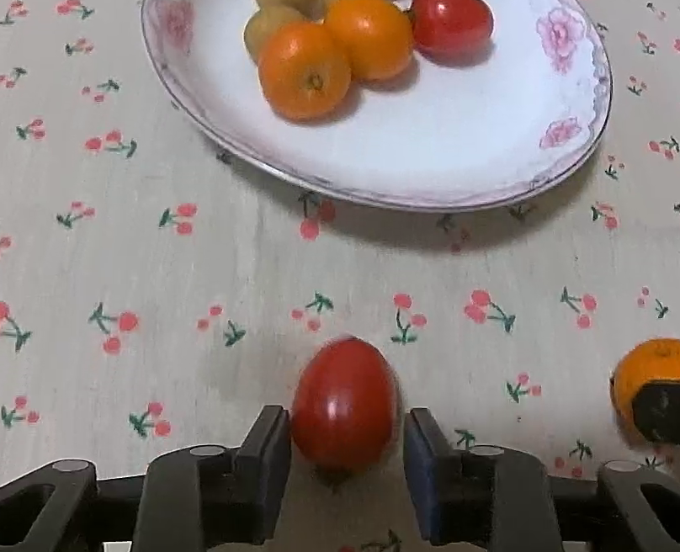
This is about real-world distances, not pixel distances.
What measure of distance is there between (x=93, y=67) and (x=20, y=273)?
0.095m

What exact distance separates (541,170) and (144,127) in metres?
0.143

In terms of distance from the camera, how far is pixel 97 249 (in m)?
0.196

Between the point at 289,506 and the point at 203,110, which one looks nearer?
the point at 289,506

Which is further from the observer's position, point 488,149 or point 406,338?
point 488,149

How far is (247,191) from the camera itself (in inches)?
8.52

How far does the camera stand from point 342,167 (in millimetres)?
219

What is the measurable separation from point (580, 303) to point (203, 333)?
13.3 cm

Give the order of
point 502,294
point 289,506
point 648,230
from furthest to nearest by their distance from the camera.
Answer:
point 648,230 > point 502,294 > point 289,506

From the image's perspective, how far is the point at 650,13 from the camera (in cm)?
31.6

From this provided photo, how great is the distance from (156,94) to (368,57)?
0.271ft

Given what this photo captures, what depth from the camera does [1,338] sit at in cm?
17.7

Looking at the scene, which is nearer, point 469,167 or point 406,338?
point 406,338

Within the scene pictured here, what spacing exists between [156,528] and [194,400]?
4.10 inches

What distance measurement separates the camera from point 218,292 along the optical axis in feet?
0.650

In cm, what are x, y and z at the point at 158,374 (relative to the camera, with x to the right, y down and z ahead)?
(-5.4, 2.9, 18.3)

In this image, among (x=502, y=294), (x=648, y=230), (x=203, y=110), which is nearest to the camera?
(x=203, y=110)

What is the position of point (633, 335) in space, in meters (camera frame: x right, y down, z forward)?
(0.109, 0.022, 0.217)

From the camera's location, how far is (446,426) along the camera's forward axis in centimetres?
19.1

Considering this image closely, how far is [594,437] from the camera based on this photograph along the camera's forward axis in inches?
7.75

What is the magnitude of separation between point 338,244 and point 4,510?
0.150 m

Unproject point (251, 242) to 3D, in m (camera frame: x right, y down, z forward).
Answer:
(-0.029, -0.011, 0.208)

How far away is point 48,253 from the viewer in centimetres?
19.2
